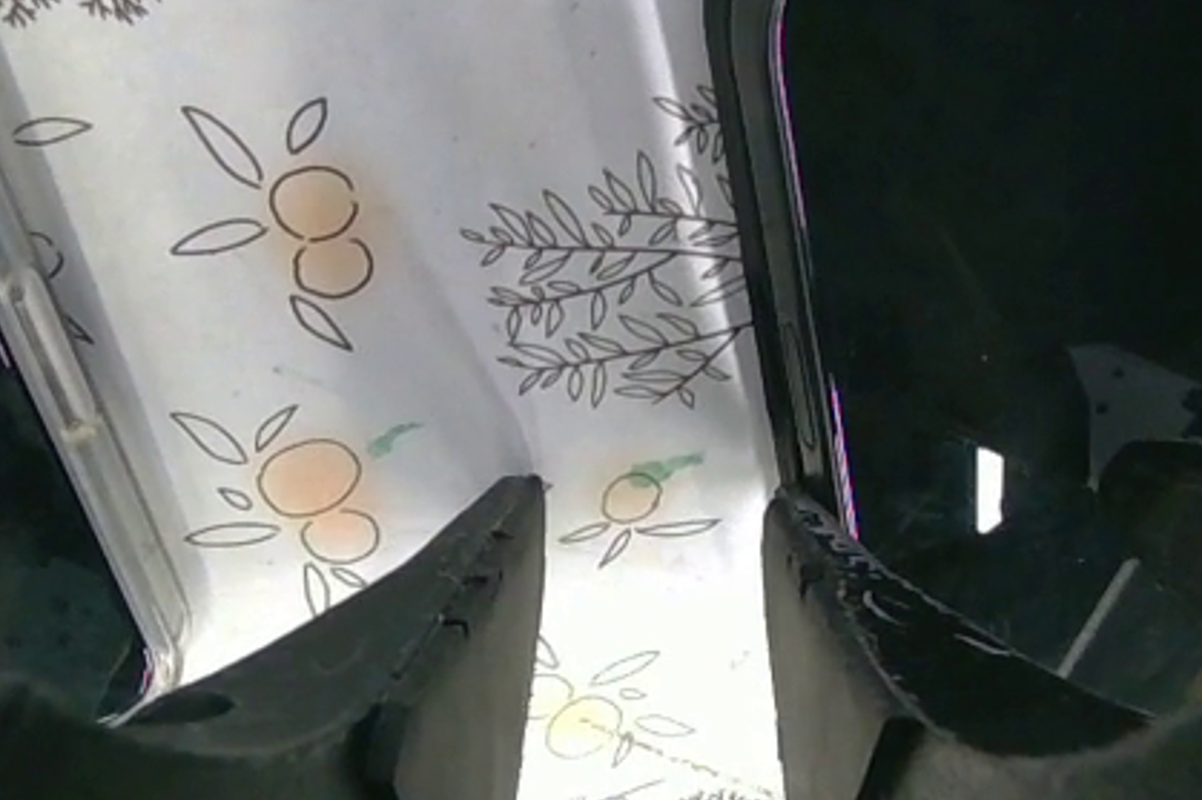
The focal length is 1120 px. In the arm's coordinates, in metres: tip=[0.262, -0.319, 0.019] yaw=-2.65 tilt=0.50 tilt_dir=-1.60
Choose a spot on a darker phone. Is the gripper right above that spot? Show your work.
Darker phone: pixel (1019, 55)
Spot straight below the gripper: (637, 479)
Offset right in the picture ≈ 0.037 m
Offset up in the picture ≈ 0.060 m
Picture right, in the arm's axes = (cos(yaw), sin(yaw)) = (cos(-2.65), sin(-2.65)) = (-0.882, -0.472)
Picture up, in the arm's axes = (-sin(yaw), cos(yaw)) = (0.472, -0.882)
Move = offset right × picture right + offset up × picture up = 0.037 × (-0.882, -0.472) + 0.060 × (0.472, -0.882) = (-0.004, -0.070) m
Target = tip + move = (0.262, -0.319) + (-0.004, -0.070) = (0.258, -0.389) m
Distance to move = √((-0.004)² + (-0.070)²) = 0.070 m
Lined up (within 0.02 m)? 0.070 ≥ 0.02, so no
